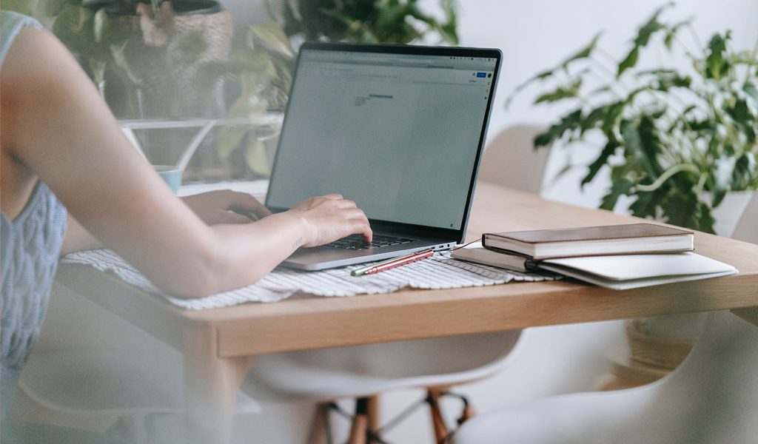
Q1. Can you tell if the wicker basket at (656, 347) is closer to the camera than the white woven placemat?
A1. nope

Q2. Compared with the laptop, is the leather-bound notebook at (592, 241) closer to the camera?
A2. yep

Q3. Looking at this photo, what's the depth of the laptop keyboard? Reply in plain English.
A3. The estimated depth of the laptop keyboard from the camera is 116.2 cm.

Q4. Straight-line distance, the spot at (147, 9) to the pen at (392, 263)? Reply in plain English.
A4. Measured in 3D, the distance from the spot at (147, 9) to the pen at (392, 263) is 34.9 cm.

